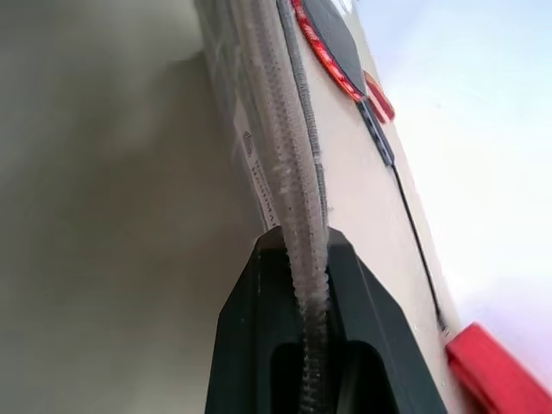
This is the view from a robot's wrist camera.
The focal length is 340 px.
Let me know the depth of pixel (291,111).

2.4 inches

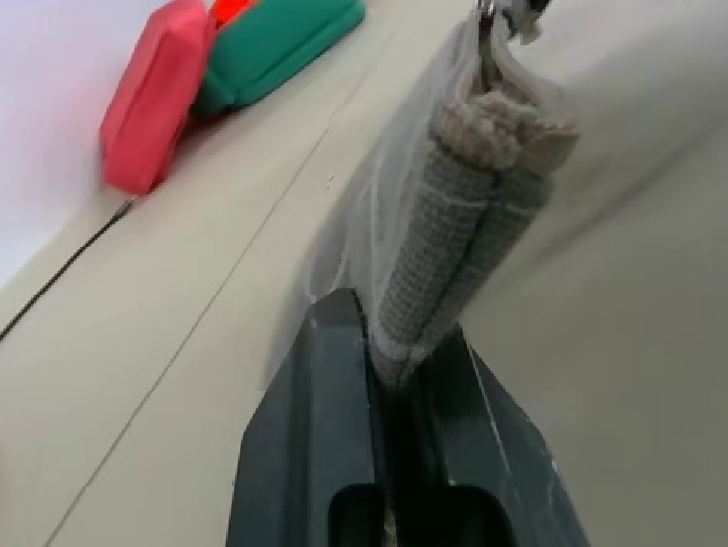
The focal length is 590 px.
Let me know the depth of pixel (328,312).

3.0 inches

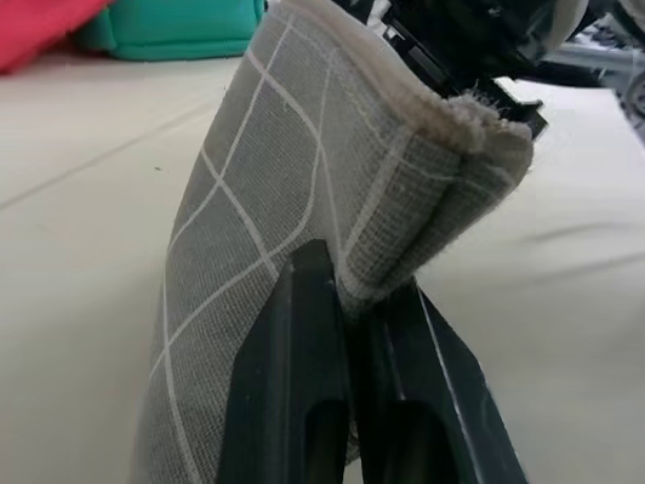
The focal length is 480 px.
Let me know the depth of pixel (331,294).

2.6 inches

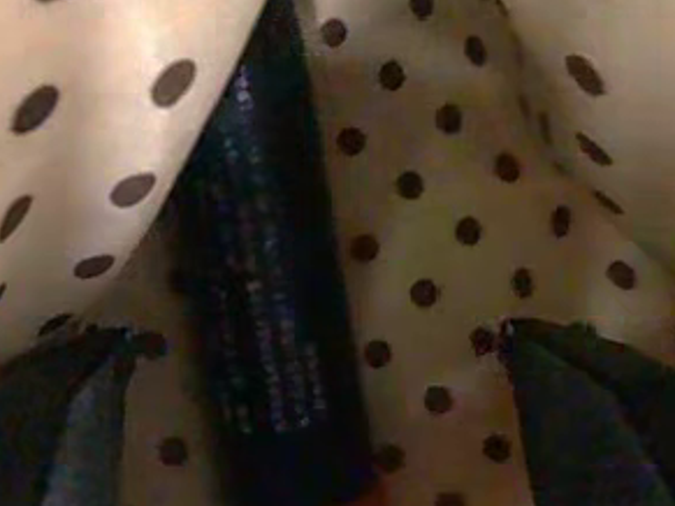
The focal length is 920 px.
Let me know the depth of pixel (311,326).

4.2 inches

